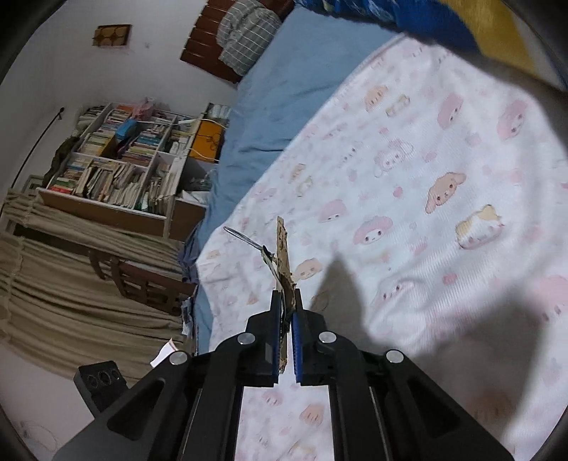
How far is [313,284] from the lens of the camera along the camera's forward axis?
0.634ft

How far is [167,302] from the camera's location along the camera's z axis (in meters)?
1.18

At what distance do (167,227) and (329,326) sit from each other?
4.882 feet

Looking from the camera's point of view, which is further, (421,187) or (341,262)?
(341,262)

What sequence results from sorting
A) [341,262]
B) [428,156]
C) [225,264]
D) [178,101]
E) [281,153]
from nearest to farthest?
1. [428,156]
2. [341,262]
3. [281,153]
4. [225,264]
5. [178,101]

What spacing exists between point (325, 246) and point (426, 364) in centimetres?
13.0

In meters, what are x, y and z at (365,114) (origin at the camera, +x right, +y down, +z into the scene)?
(0.081, -0.129, 0.180)

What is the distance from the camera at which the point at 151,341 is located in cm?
120.4

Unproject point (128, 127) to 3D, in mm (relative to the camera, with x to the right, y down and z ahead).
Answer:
(-1343, -997, 1325)

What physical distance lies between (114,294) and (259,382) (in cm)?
164.3

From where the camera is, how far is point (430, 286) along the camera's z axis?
4.07 inches

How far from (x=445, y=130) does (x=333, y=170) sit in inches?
4.72

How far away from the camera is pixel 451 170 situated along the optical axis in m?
0.10

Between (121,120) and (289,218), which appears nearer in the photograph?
(289,218)

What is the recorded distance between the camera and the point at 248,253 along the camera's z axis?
13.42 inches

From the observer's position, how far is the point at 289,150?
0.30 m

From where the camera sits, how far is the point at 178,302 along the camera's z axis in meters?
1.25

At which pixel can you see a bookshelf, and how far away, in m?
[124,163], 1.219 m

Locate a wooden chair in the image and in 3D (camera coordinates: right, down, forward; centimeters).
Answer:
(141, 279), at (-76.4, 19.8, 97.8)

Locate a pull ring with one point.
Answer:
(248, 241)
